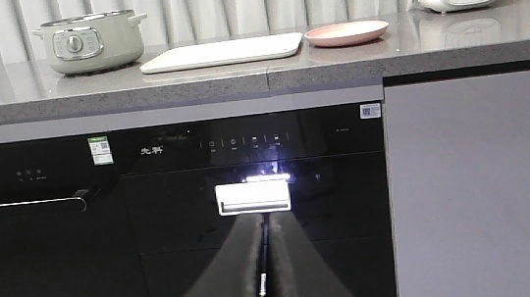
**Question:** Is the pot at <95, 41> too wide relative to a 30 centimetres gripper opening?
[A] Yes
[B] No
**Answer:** [B]

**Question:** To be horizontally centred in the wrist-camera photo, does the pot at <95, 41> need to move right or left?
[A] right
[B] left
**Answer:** [A]

